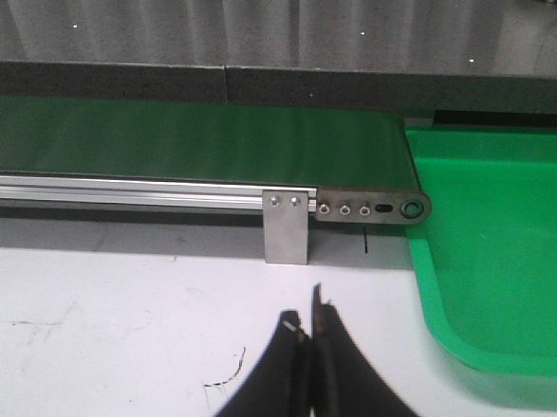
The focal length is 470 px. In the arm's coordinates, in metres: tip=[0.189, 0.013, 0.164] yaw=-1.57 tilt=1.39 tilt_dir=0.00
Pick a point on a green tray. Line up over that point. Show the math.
Green tray: pixel (512, 266)
Spot straight below the gripper: below the picture
Error right in the picture ~ 0.160 m
Error up in the picture ~ 0.212 m
Picture right, in the arm's axes = (cos(yaw), sin(yaw)) = (cos(-1.57), sin(-1.57)) = (0.001, -1.000)
Picture up, in the arm's axes = (-sin(yaw), cos(yaw)) = (1.000, 0.001)
Move = error right * picture right + error up * picture up = 0.160 * (0.001, -1.000) + 0.212 * (1.000, 0.001) = (0.212, -0.160) m
New position = tip + move = (0.189, 0.013) + (0.212, -0.160) = (0.401, -0.147) m
Distance to move = sqrt(0.212**2 + (-0.160)**2) = 0.266 m
Lined up already (within 0.02 m)? 0.266 >= 0.02, so no
